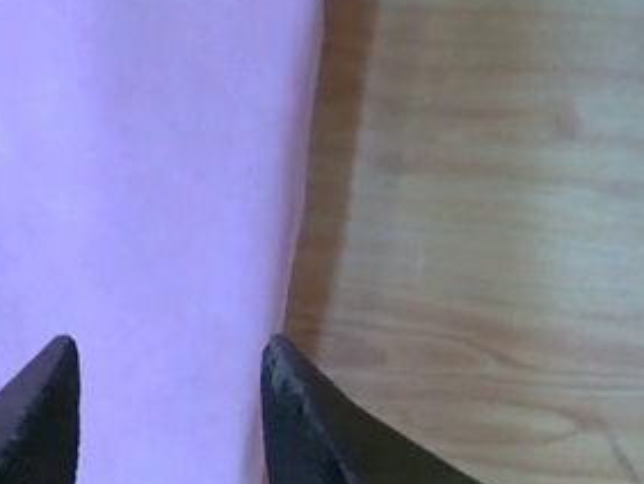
For this image, determine the depth of the spot at pixel (222, 389).
1: 9 inches
2: 6 inches
Answer:
1
Is it the case that the spot at pixel (192, 348) is closer to the camera than the spot at pixel (309, 26)?
1: No
2: Yes
Answer:
1
How far into the scene is the spot at pixel (42, 62), counting from the camera?
1: 13 inches
2: 20 inches
3: 8 inches
Answer:
3
From where this photo was taken, how far away is the spot at pixel (421, 316)?
1: 9 inches
2: 17 inches
Answer:
1
